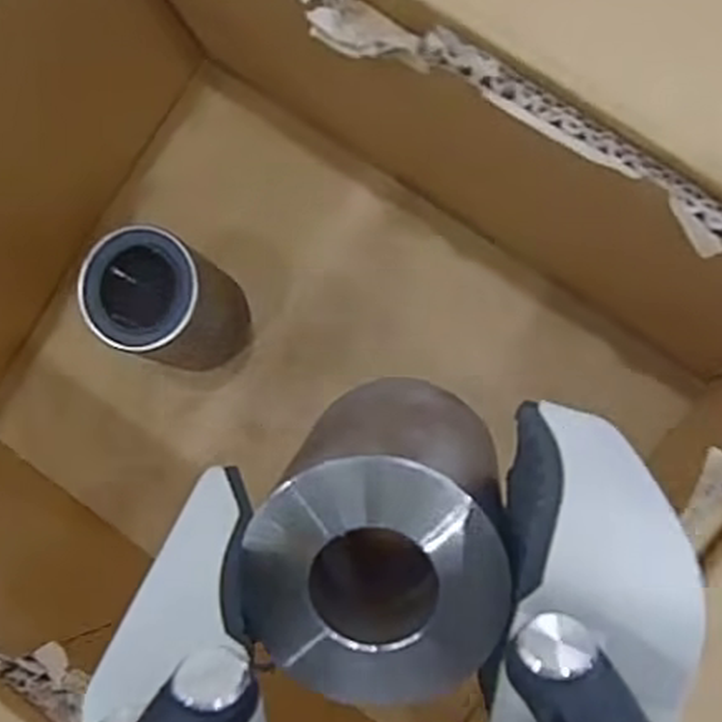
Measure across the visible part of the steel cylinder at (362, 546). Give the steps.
True size ~ 3.5 cm
Opposite edges: (242, 562), (500, 528)
Size in the image = sqrt((500 - 242)**2 + (562 - 528)**2) = 260 px
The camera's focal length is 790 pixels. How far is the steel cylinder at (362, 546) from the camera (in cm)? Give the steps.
Depth = focal length * true size / size in the image = 790 * 3.5 / 260 = 10.6 cm
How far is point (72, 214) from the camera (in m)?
0.370
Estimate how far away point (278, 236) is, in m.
0.378
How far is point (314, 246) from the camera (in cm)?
37.6
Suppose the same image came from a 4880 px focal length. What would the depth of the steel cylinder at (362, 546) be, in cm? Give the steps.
Depth = focal length * true size / size in the image = 4880 * 3.5 / 260 = 65.7 cm
